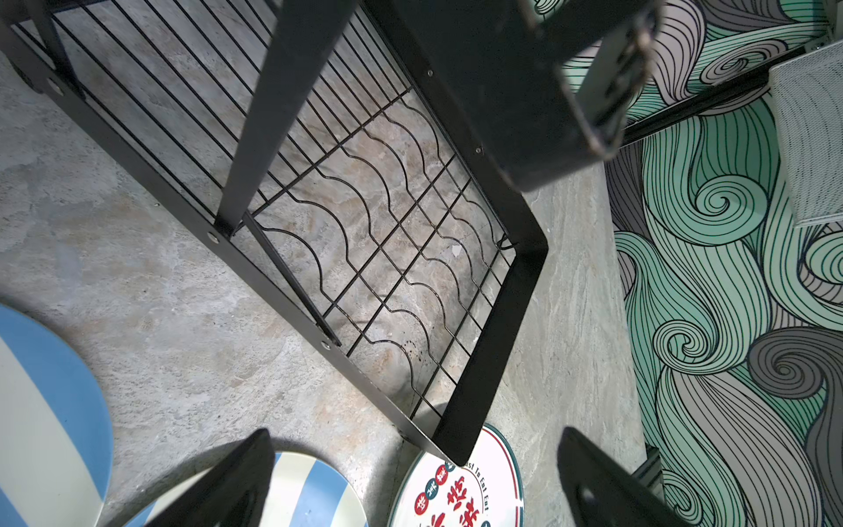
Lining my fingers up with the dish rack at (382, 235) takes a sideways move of 3.4 cm to the left.
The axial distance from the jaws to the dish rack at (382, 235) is 21.4 cm.
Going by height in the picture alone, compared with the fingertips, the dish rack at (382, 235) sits higher.
